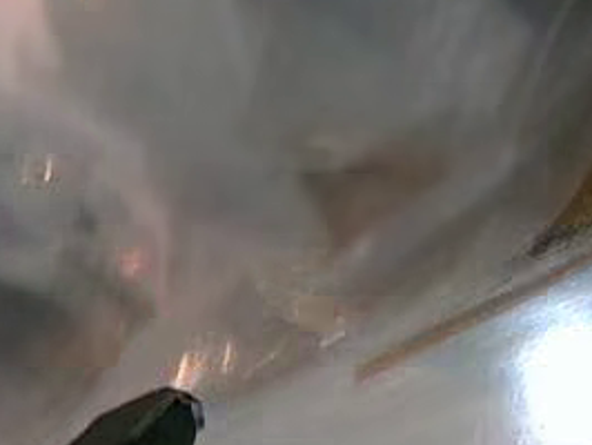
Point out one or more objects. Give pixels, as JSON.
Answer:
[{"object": "plastic bags", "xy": [25, 132]}]

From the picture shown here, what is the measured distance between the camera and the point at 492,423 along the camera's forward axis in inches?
22.66

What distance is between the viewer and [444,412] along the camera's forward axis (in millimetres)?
579

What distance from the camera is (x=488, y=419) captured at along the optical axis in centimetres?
57.6

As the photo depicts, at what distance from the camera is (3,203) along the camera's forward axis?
17.3cm

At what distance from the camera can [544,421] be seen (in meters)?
0.57
